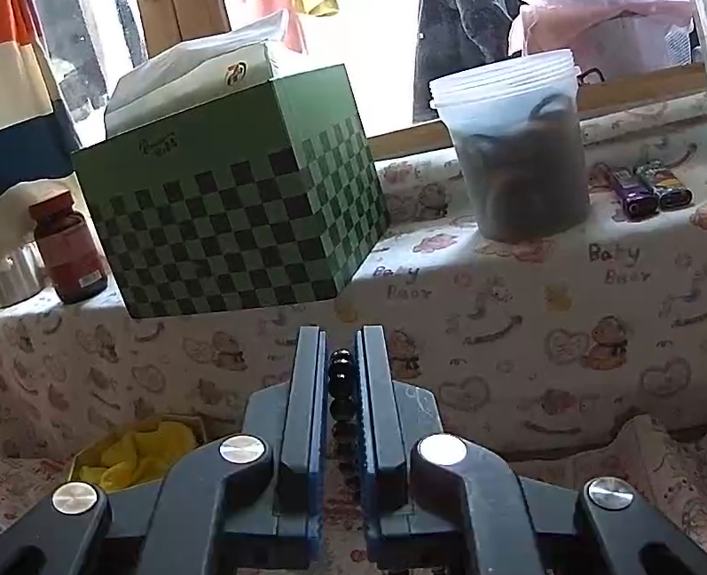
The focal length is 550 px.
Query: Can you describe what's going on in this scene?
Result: A dark two-jawed gripper is holding a string of black beads in front of a ledge by a bright window. The ledge is covered with cloth printed with cartoon bears and hearts, and it holds a few everyday items, including a checkered box, a translucent tub and a reddish-brown bottle.
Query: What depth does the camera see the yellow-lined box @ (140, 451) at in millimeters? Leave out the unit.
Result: 436
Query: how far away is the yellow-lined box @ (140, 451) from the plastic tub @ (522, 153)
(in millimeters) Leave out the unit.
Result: 384
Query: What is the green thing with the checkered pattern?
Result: It's a box with white tissue-like material sticking out of the top.
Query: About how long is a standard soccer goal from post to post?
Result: About 7.3 metres (24 feet).
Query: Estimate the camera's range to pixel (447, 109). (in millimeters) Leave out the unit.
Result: 319
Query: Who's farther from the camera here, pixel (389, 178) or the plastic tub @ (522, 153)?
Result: pixel (389, 178)
